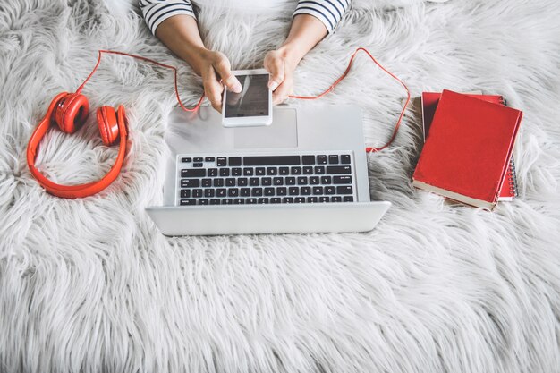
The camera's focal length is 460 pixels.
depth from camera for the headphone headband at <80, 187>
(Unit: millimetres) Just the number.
740
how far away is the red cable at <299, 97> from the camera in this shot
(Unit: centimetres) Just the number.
80.4
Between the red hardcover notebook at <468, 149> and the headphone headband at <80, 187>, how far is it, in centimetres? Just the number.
62.4
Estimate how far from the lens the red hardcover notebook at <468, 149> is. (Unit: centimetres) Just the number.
73.3
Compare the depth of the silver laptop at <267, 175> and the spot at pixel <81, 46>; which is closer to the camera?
silver laptop at <267, 175>
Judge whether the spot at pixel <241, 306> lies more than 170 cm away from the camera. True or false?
False
